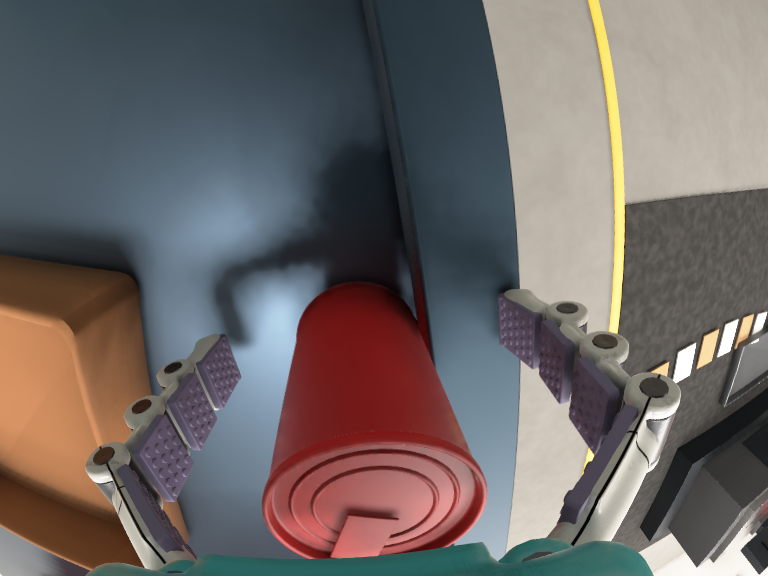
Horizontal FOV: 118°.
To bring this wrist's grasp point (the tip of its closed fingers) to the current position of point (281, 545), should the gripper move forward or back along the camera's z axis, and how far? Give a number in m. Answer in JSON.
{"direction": "forward", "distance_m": 0.081}

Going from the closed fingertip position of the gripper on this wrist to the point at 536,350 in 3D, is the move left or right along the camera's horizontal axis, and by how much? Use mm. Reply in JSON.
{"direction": "right", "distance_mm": 60}

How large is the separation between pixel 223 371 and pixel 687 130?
1.687m

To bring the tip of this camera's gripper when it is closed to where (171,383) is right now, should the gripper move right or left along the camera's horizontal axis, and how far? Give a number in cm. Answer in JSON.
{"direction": "left", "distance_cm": 6.8}

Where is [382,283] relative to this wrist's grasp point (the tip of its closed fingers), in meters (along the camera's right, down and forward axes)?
(0.006, -0.022, 0.018)

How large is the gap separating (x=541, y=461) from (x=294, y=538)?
1770 mm

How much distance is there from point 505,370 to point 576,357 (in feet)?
0.185

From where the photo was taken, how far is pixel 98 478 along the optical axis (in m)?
0.070

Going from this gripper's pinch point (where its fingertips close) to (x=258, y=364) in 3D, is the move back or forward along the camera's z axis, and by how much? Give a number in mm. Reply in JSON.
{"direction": "forward", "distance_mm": 26}

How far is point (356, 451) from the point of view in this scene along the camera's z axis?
7.7cm

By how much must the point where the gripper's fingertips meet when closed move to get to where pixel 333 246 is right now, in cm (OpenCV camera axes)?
(-1.5, -3.7, 1.0)

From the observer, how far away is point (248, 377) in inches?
6.93

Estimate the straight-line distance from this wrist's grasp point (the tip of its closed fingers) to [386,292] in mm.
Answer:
24

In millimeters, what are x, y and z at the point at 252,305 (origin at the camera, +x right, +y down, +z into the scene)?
(-60, 8, 163)

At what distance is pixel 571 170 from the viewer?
1.061 m

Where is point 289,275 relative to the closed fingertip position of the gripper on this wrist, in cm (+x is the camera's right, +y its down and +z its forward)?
(-3.4, -2.5, 1.2)

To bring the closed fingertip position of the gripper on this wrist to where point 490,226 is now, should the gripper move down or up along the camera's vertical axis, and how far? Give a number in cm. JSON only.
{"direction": "up", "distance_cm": 4.2}

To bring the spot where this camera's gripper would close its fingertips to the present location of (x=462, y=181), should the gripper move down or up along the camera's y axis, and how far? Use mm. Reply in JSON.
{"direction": "up", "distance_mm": 57}

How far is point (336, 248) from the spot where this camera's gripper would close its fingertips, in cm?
4.0

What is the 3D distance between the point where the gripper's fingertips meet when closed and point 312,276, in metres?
0.037
